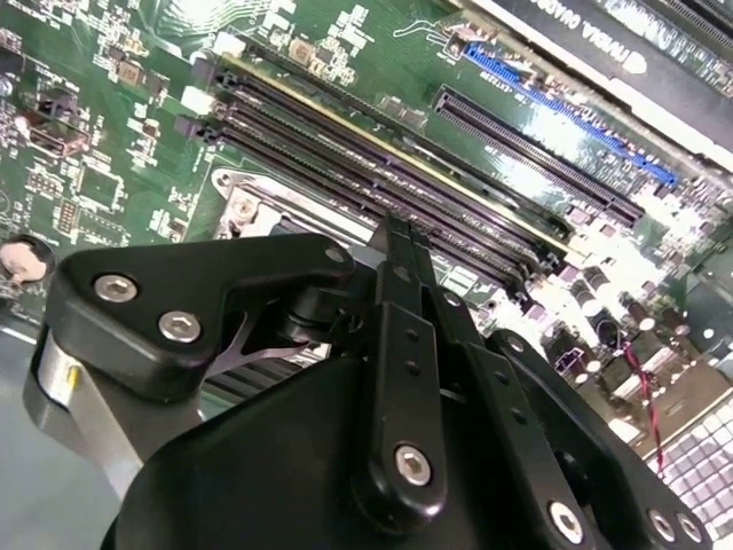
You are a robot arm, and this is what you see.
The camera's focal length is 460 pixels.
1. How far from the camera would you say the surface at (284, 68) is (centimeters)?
15.5 centimeters
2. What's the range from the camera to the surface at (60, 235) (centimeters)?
19.8 centimeters
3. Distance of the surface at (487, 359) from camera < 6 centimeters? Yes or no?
no
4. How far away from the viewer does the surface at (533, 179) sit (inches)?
6.8 inches
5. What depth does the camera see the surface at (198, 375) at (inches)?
2.8 inches
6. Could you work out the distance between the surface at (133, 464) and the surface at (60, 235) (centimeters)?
17.5 centimeters
